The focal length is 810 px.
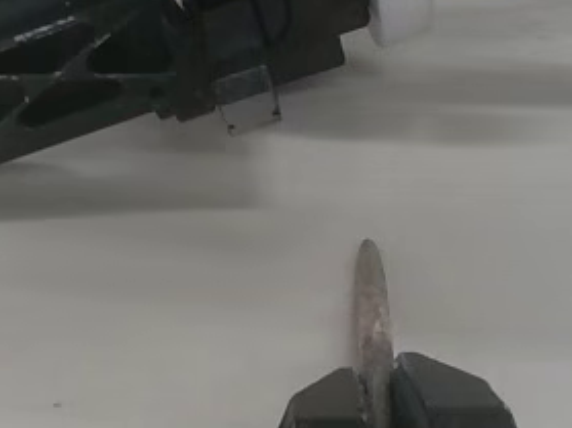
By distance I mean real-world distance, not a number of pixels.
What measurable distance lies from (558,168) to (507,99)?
0.084 feet

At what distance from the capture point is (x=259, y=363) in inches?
4.59

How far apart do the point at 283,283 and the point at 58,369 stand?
38 millimetres

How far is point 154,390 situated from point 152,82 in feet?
0.17

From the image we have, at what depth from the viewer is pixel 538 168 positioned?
0.16 metres

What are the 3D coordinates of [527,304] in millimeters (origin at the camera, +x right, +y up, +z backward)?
(38, -14, -125)

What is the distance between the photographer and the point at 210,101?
14.0cm

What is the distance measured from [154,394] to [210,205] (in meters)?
0.04

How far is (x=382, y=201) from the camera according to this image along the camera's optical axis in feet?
0.49

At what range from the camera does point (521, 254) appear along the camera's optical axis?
13.5 cm

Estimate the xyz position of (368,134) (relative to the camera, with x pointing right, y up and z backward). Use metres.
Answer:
(0.017, 0.016, -0.166)

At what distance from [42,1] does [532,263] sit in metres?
0.09

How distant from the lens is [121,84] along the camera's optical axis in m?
0.13

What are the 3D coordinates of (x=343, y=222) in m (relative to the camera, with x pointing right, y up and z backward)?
(0.010, -0.002, -0.144)

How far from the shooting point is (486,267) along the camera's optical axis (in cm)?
13.3

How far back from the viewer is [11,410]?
11.1 centimetres

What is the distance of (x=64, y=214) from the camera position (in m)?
0.14
